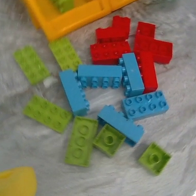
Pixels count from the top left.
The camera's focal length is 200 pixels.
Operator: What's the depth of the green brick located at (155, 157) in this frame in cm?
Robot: 27.0
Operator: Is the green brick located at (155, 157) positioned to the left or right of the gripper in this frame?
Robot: right
